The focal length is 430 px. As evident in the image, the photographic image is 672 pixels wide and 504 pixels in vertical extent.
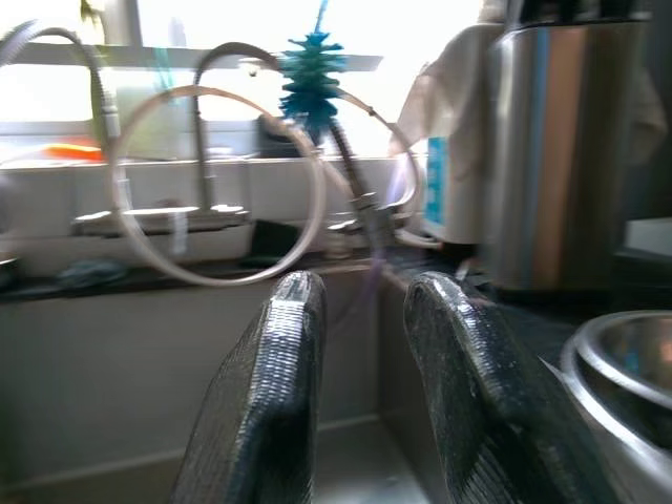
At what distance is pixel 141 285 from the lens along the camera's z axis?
467 mm

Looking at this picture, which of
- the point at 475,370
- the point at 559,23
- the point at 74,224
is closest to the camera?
the point at 475,370

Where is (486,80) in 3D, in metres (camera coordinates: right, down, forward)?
(0.148, -0.173, 0.418)

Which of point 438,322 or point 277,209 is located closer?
point 438,322

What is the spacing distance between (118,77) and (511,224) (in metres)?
0.452

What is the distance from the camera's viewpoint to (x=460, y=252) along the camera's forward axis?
1.641 ft

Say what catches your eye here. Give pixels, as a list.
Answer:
- bright window (211, 32)

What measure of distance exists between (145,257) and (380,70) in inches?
15.05

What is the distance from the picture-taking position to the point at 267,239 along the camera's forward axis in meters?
0.536

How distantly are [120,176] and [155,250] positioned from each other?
86mm

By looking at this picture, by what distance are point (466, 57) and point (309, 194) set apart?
241 mm

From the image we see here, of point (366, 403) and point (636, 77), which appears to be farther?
point (366, 403)

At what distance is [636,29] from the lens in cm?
34.1

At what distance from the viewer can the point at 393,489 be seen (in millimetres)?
468

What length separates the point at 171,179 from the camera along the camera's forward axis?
0.505 m

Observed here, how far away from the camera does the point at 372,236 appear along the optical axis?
394mm

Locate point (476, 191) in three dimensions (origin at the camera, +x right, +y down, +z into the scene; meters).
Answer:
(0.148, -0.067, 0.452)

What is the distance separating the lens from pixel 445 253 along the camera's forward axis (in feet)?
1.704
